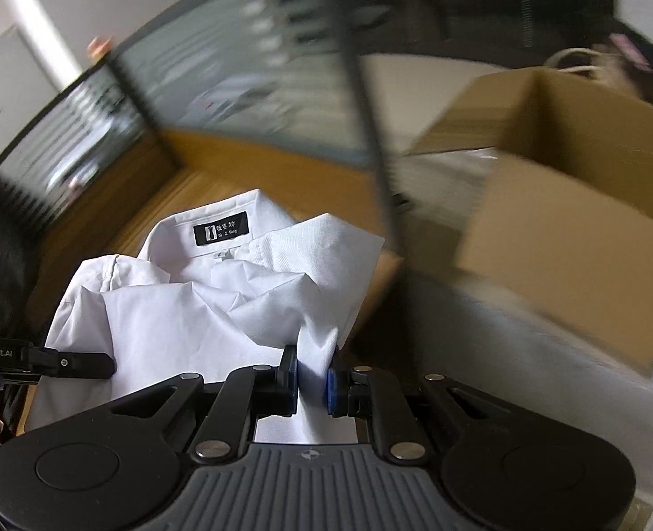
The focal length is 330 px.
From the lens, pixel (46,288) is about 55.5cm away.
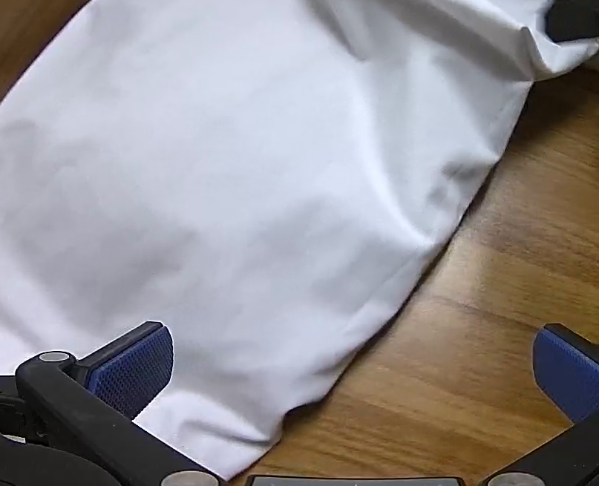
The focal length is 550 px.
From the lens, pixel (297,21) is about 27.3cm away.
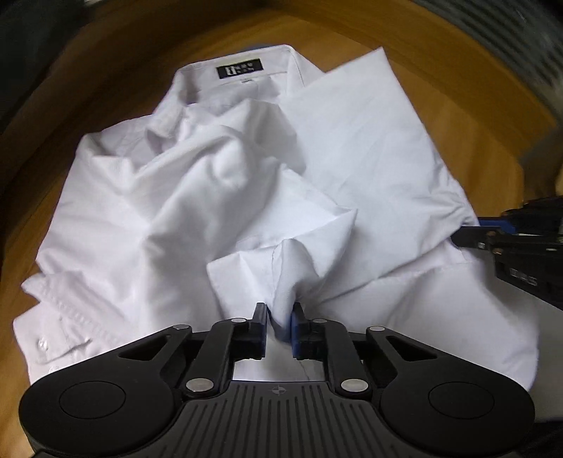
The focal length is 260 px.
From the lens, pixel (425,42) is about 25.1cm away.
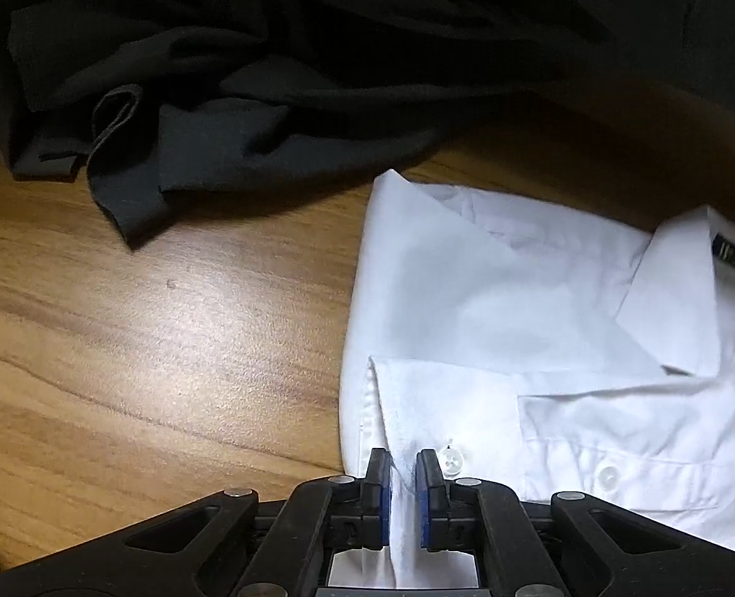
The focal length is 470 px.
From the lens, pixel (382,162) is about 23.3cm away.
